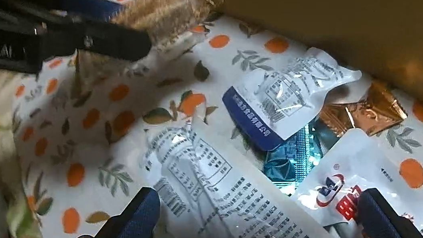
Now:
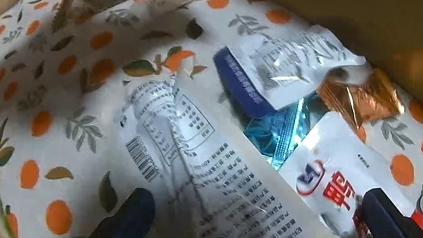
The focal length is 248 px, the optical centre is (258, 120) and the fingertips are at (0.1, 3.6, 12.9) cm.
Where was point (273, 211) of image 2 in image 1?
[289, 230]
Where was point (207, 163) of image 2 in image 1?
[228, 196]
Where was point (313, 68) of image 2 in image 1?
[314, 92]
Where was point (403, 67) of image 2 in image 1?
[399, 72]
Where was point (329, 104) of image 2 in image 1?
[331, 126]
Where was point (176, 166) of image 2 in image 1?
[202, 201]
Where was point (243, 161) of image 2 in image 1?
[258, 191]
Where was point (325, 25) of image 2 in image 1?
[320, 46]
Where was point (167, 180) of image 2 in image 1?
[195, 213]
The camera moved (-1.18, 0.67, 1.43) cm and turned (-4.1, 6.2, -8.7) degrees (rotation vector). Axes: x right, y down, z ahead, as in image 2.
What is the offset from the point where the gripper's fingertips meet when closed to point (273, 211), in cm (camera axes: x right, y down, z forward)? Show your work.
Match in image 1: (289, 230)
Lens distortion: significant, but it mostly cancels in the depth
Without the rotation = (289, 230) rotated by (4.1, -6.2, 8.7) degrees = (247, 210)
Disparity in x = 247 - 273 = -26 px
Pixels from centre = 247 - 258 = -11 px
Depth = (focal length * move right - pixels from centre * move ahead) / disparity = (248 * (-1.18) - (-11) * 1.43) / (-26) = (-292.64 - (-15.73)) / (-26) = -276.91 / (-26) = 10.7 cm
Right of the camera ≈ 0.7 cm
Down from the camera ≈ 4.1 cm
Offset = (right, down, depth) - fingertips = (0.7, 4.1, 10.7) - (0.1, 3.6, 12.9) = (0.6, 0.5, -2.2) cm
Between the fingers? yes
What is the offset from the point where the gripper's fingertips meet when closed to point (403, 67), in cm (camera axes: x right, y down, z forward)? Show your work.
Match in image 1: (399, 72)
Lens distortion: significant, but it mostly cancels in the depth
Without the rotation = (399, 72) rotated by (4.1, -6.2, 8.7) degrees = (374, 76)
Disparity in x = 374 - 403 = -29 px
Pixels from centre = 374 - 258 = 116 px
Depth = (focal length * move right - pixels from centre * move ahead) / disparity = (248 * (-1.18) - 116 * 1.43) / (-29) = (-292.64 - 165.88) / (-29) = -458.52 / (-29) = 15.8 cm
Right of the camera ≈ 10.8 cm
Down from the camera ≈ -4.0 cm
Offset = (right, down, depth) - fingertips = (10.8, -4.0, 15.8) - (0.1, 3.6, 12.9) = (10.7, -7.6, 2.9) cm
Between the fingers? no
